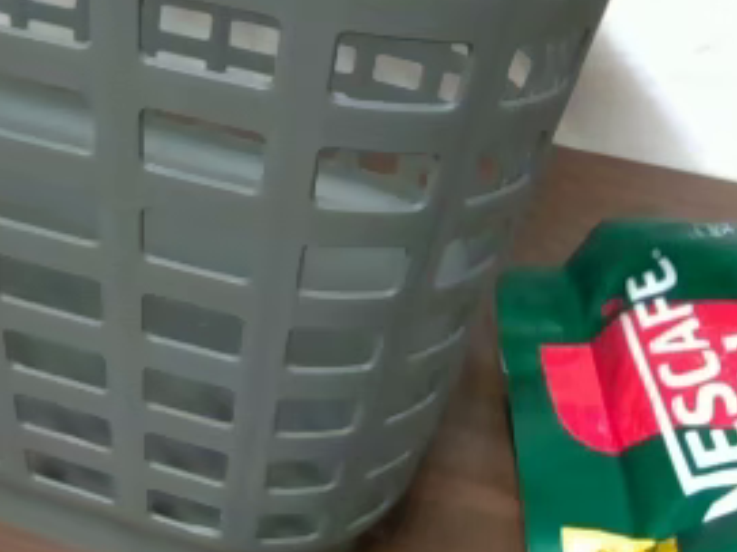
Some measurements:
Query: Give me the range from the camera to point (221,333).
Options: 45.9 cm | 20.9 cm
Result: 20.9 cm
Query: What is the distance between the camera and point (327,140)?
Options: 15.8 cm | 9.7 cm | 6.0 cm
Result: 15.8 cm
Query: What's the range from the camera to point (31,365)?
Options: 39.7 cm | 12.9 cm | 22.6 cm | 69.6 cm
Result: 22.6 cm
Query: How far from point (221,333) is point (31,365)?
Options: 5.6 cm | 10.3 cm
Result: 5.6 cm
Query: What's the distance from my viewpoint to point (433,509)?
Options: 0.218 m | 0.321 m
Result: 0.321 m
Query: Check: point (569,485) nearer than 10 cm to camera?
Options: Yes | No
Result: No
